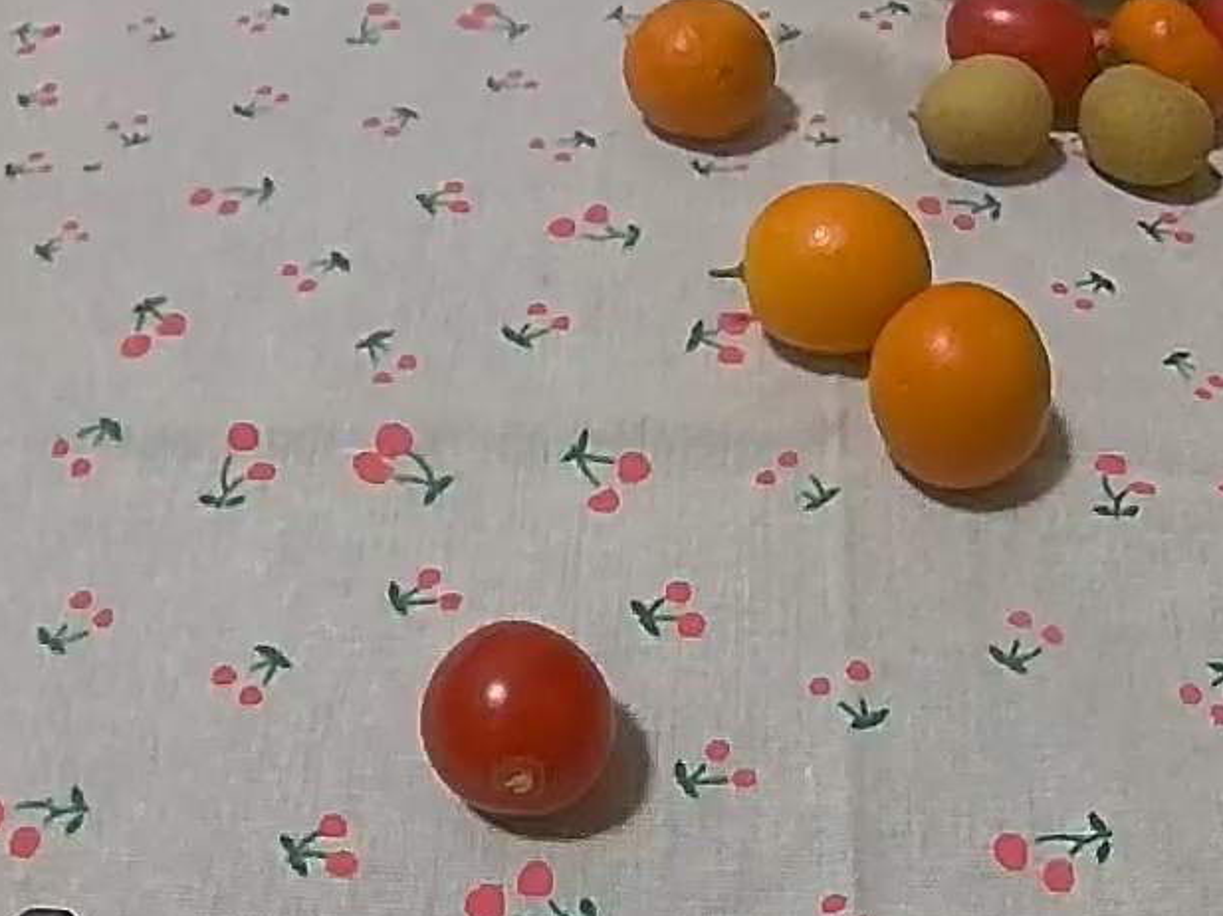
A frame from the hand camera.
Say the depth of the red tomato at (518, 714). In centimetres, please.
21.3 cm

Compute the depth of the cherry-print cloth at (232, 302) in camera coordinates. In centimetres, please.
30.0 cm

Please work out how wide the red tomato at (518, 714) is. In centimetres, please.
2.8 cm

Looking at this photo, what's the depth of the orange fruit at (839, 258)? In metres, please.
0.268 m

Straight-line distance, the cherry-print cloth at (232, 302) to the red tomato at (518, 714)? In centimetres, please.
13.3 cm

